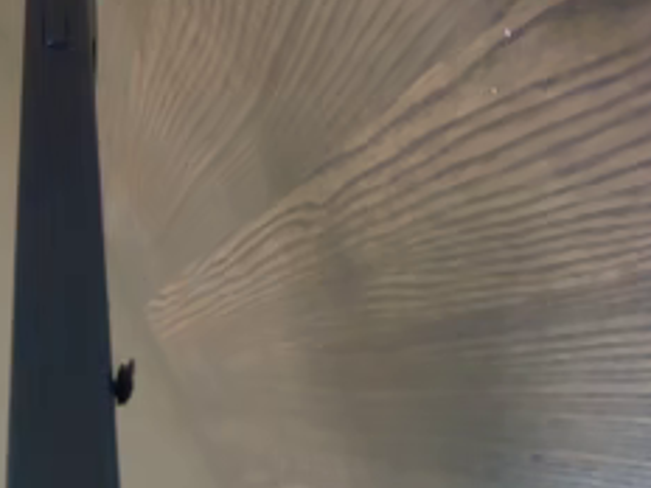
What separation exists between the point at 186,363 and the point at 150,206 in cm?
18.6

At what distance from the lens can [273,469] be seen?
26.51 inches

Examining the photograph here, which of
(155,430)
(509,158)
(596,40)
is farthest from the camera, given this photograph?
(155,430)

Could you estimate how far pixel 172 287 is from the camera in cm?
70.4

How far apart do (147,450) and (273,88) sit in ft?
1.865

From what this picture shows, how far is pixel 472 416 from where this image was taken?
366 millimetres

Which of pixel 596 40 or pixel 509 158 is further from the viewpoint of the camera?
pixel 509 158

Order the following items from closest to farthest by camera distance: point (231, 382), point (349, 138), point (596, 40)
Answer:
point (596, 40), point (349, 138), point (231, 382)

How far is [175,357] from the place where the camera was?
81.8cm

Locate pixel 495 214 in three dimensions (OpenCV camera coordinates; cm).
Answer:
(4.8, -0.9, 29.4)

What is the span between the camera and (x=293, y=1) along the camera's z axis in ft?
1.110

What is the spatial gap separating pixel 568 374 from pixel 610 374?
1.9cm

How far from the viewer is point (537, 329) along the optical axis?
0.993 ft

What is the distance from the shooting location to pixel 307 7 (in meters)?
0.333

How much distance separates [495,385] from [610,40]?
149 millimetres

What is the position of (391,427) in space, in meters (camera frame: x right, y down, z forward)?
(0.028, 0.085, 0.441)

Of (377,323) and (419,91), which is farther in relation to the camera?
(377,323)

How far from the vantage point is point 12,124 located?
876mm

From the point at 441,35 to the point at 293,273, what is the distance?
0.207 m

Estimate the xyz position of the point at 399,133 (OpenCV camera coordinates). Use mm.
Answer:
(23, -37, 318)

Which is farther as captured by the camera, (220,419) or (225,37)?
(220,419)

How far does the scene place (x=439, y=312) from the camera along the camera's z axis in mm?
351

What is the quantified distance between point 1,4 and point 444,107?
2.179 ft
